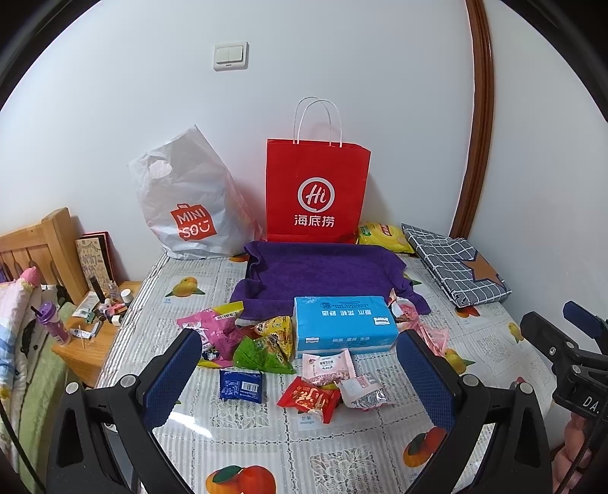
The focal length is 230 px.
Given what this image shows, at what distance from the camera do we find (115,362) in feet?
0.89

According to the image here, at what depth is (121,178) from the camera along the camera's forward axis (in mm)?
523

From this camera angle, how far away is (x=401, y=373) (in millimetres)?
314

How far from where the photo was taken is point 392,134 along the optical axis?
56.1 centimetres

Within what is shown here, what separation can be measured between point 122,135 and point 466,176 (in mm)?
1119

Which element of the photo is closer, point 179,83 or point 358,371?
point 358,371

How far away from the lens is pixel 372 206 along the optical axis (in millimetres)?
678

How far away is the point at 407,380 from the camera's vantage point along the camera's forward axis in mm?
302

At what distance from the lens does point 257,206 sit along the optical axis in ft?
2.09

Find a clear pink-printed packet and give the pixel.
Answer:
(360, 391)

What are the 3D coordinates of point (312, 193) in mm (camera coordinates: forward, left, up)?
(509, -29, 159)

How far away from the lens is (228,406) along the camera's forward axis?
255 mm

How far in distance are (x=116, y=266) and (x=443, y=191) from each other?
120.5cm

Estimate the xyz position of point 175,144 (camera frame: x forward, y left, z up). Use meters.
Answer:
(0.331, 0.219, 0.211)

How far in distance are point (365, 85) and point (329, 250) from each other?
18.57 inches

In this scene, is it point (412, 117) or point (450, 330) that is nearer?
point (450, 330)

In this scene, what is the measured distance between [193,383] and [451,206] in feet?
2.97

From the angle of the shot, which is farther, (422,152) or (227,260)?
(422,152)

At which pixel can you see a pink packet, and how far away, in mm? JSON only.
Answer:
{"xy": [204, 328], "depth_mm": 295}
